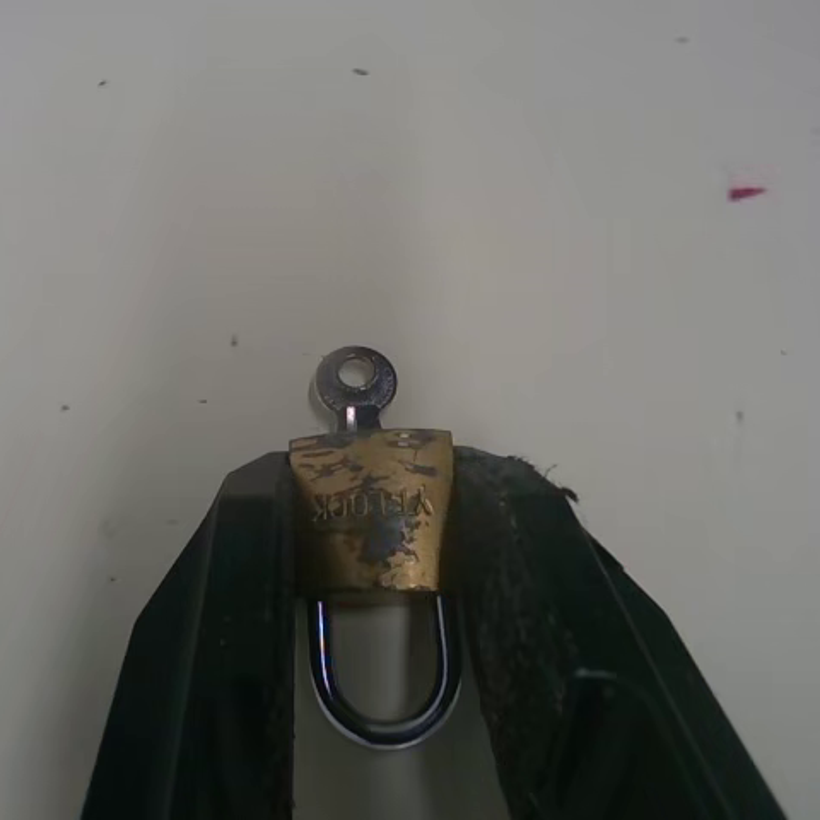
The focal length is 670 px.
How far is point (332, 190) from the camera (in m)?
0.122
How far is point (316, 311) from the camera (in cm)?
11.4
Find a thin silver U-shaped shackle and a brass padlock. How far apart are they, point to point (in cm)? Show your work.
Thin silver U-shaped shackle: pixel (356, 405), depth: about 10.4 cm
Brass padlock: pixel (374, 487), depth: about 8.8 cm
Difference in the image plane: about 1.1 cm
Depth difference = 10.4 - 8.8 = 1.6 cm
Total distance = sqrt(difference in the image plane^2 + depth difference^2) = sqrt(1.1^2 + 1.6^2) = 1.9 cm
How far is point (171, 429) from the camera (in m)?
0.108
